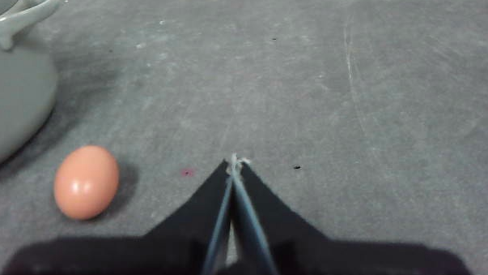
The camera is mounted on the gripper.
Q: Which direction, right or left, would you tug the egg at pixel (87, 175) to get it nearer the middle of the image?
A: right
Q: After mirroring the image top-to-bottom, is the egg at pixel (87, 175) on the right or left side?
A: left
